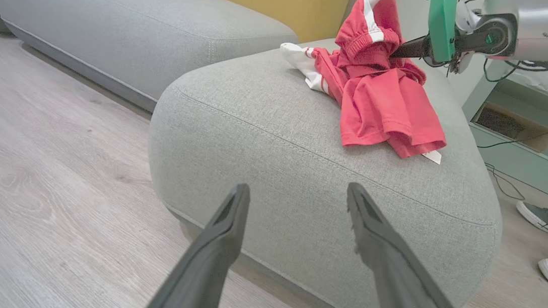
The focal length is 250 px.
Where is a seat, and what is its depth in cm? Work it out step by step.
Pixel: (296, 139)
Opposite edges: (184, 75), (496, 252)
Span in pixels = √((496 − 184)² + (252 − 75)²) = 359 px
Physical span ≈ 51.2 cm
Distance = focal length × physical span / span in pixels = 250 × 51.2 / 359 = 35.7 cm
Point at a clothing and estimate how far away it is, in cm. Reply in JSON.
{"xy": [382, 103], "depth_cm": 30.9}
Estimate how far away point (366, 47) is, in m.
0.345
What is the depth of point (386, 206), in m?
0.302
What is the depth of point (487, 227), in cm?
30.0
